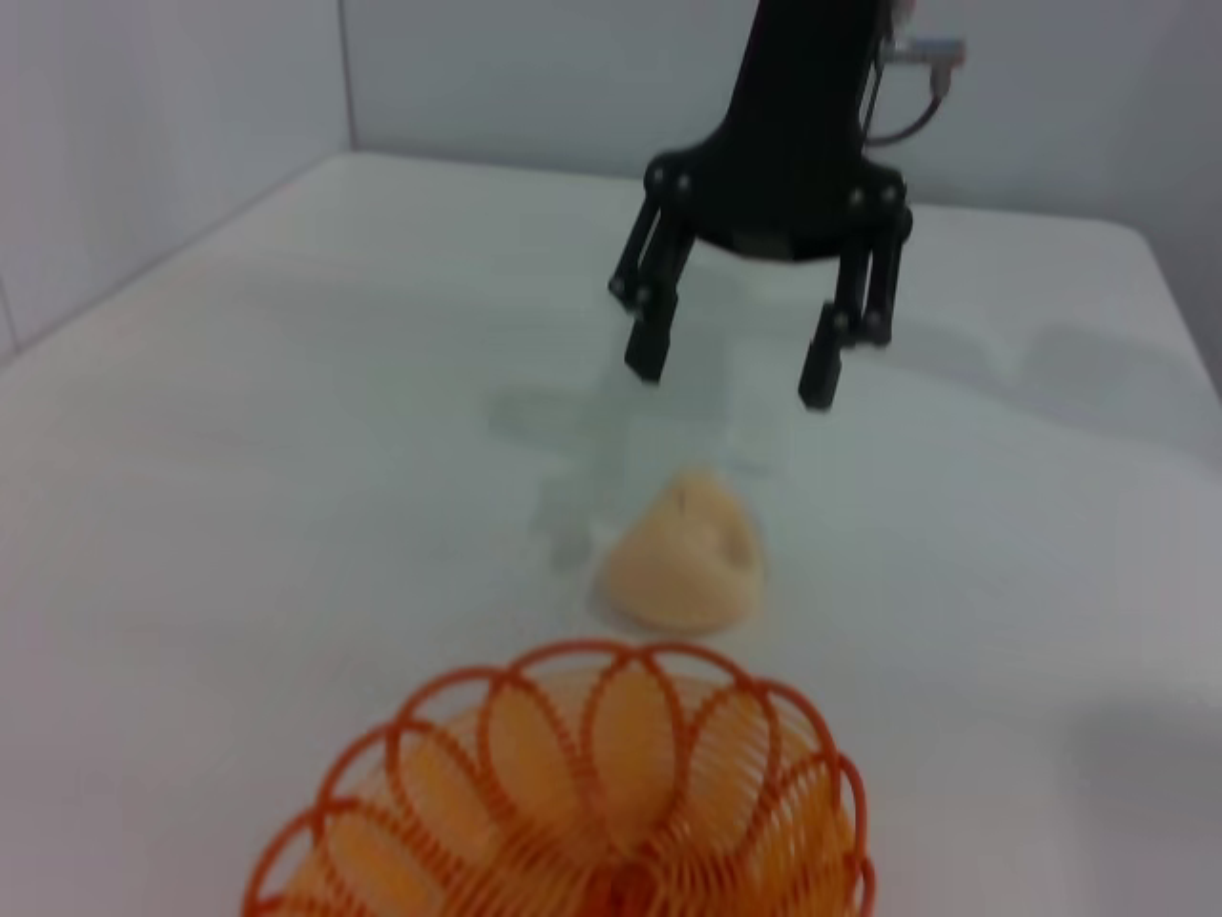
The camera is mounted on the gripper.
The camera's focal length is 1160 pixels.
I'd like the distance from the camera to the basket. [centimetres] Just the number. Answer: 32.3
Before I do anything, I need to know how wide the pastry is. [centimetres] Just the number. Answer: 5.3
depth from camera for the pastry
[centimetres] Just the number. Answer: 40.7
